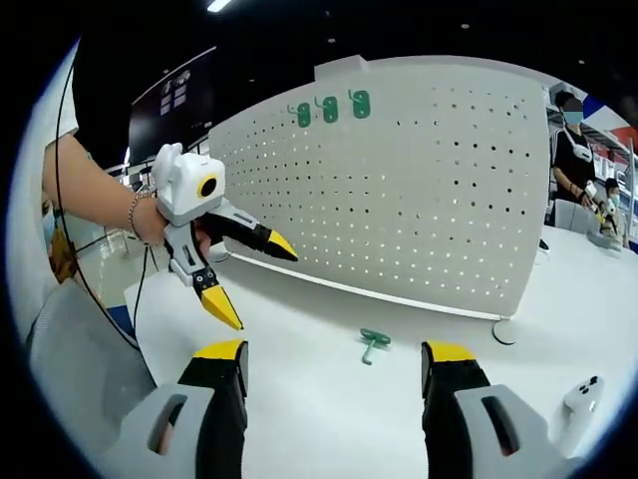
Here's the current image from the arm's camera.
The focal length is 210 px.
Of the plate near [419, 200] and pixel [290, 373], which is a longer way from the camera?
the plate near [419, 200]

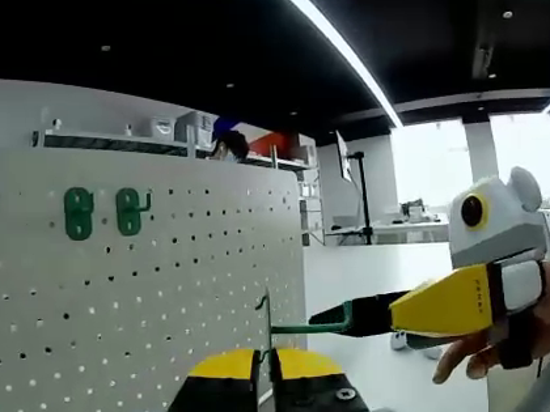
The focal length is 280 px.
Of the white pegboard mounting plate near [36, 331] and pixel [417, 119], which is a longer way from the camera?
pixel [417, 119]

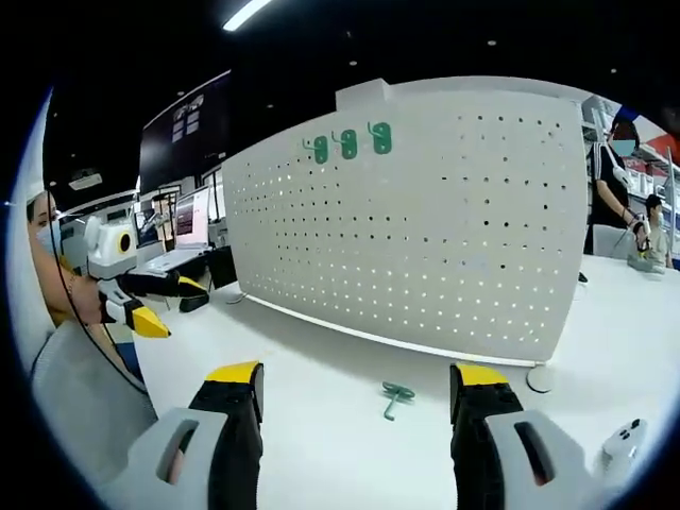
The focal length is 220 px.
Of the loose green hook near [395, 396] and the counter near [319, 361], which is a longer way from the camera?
the counter

